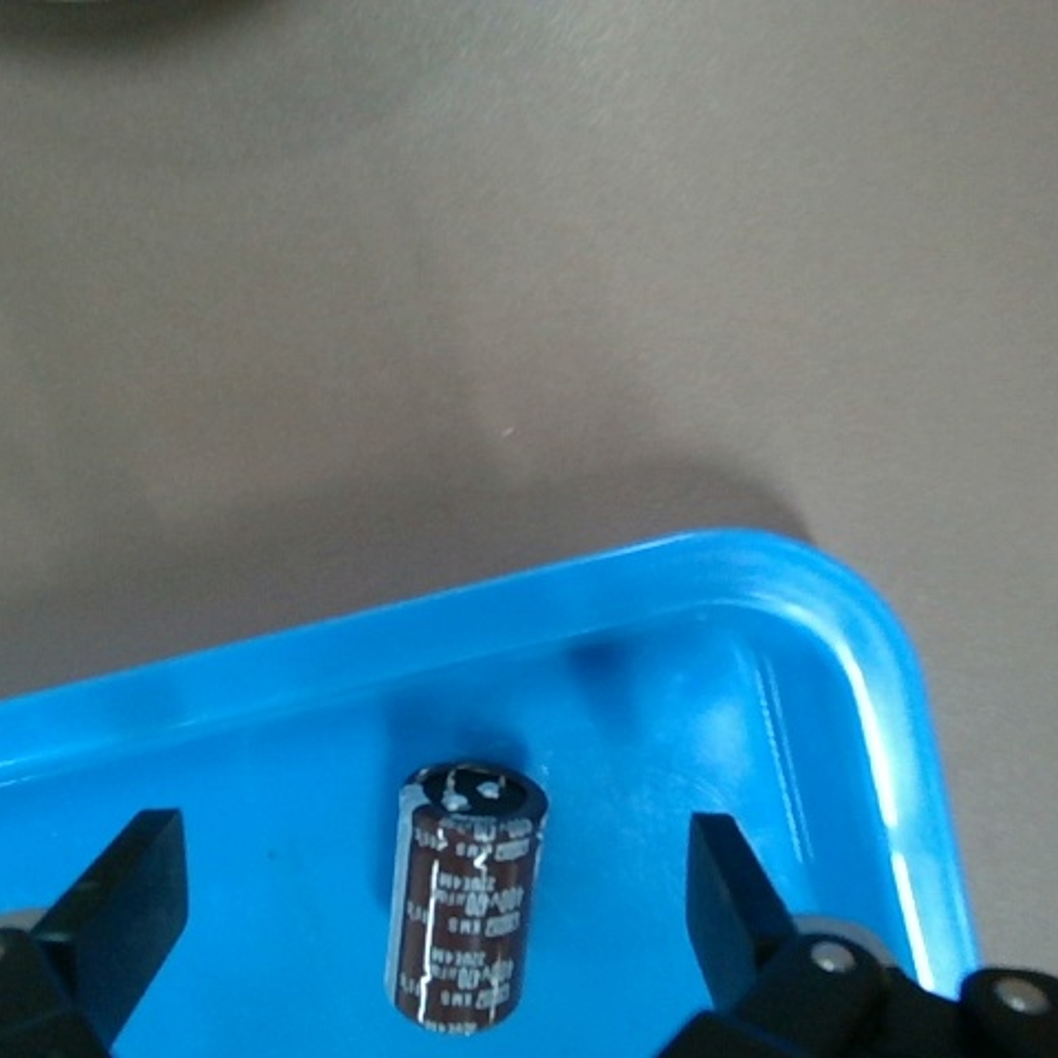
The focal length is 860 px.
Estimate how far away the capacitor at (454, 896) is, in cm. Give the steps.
Physical span ≈ 2.7 cm
Endpoints: (395, 888), (530, 908)
Apparent span = √((530 - 395)² + (908 - 888)²) = 136 px
Distance = focal length · physical span / apparent span = 860 · 2.7 / 136 = 17.1 cm
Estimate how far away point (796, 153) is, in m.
0.164
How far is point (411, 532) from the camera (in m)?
0.183
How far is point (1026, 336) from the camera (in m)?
0.166
